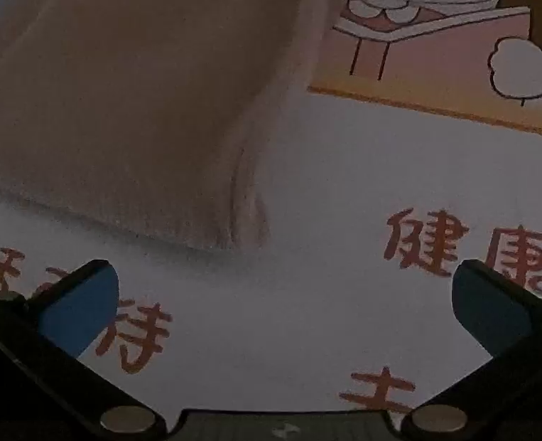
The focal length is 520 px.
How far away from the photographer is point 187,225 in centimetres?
19.5

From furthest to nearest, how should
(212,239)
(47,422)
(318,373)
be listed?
(212,239) > (318,373) > (47,422)

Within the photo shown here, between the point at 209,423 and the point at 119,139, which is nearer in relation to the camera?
the point at 209,423

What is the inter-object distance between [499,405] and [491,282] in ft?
0.167

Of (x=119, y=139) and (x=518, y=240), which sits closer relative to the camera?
(x=518, y=240)

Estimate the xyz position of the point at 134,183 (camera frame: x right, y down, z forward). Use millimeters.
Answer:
(-54, -14, 207)

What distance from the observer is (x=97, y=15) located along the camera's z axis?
0.880ft

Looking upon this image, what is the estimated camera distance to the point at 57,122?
22.9cm

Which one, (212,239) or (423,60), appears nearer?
(212,239)

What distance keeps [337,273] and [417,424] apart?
0.421 feet

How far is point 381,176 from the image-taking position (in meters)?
0.206

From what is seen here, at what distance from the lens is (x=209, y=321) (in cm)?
18.5

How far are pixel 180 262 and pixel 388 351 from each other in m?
0.082

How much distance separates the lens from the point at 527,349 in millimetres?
74

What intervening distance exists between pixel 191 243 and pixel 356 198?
6.5cm

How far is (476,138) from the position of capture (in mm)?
210

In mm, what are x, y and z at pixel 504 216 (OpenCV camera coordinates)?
(89, 1, 189)

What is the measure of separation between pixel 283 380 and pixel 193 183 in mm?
81

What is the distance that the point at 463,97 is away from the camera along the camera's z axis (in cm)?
22.2

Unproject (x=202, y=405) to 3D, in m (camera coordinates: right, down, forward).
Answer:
(-0.023, 0.062, 0.169)

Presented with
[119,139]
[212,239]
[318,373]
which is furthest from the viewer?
[119,139]

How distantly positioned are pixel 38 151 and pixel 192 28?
9.7cm

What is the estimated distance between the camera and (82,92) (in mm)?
238
